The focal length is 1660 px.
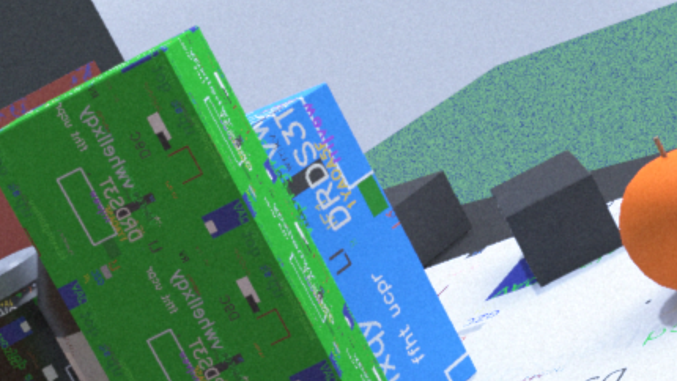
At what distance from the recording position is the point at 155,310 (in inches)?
22.76

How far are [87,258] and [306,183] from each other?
216 mm

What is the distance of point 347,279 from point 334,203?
36mm

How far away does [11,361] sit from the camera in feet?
2.775

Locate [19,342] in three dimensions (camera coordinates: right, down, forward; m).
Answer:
(-0.161, 0.077, 0.845)

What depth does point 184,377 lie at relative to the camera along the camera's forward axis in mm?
582

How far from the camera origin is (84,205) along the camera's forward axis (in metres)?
0.572

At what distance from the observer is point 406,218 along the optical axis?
1097 mm

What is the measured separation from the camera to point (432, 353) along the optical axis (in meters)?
0.806

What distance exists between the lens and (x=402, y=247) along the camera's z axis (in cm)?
80.7

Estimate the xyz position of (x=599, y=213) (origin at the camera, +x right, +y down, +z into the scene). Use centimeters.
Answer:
(14.2, 1.2, 90.0)

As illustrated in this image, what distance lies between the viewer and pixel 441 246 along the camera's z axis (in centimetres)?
111.2
